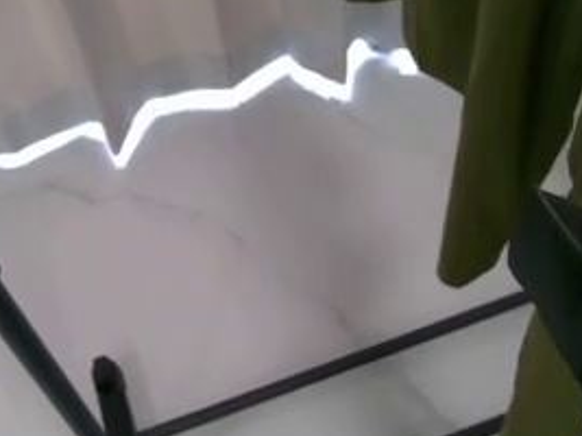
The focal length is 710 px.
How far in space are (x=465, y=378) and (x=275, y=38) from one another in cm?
68.3

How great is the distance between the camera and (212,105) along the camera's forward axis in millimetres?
1290

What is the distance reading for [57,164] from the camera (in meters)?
1.23

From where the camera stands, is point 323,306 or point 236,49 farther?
point 236,49

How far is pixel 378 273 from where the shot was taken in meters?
1.03

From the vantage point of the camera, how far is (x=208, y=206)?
114.1 cm

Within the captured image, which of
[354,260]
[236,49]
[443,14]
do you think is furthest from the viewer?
[236,49]

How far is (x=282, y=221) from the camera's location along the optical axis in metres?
1.11

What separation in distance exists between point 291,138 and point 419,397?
1.668 feet

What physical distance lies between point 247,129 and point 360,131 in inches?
7.61

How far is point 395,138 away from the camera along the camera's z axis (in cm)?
120.8

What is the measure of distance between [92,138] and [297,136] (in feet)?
1.21

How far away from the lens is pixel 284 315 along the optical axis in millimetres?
998

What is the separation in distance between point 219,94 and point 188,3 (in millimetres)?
187

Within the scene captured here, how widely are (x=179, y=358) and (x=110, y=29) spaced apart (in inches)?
21.59

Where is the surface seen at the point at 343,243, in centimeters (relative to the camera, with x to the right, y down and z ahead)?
(7.3, 3.9, 107.6)

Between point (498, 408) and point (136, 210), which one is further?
point (136, 210)

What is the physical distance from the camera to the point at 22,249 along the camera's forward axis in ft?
3.63

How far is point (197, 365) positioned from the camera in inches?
37.56

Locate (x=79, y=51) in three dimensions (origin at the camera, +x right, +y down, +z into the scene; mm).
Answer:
(-344, -271, 1123)

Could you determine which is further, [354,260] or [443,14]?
[354,260]

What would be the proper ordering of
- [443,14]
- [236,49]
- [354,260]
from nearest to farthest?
[443,14], [354,260], [236,49]

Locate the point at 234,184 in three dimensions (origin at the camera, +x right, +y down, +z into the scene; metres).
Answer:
(-0.096, -0.054, 1.170)
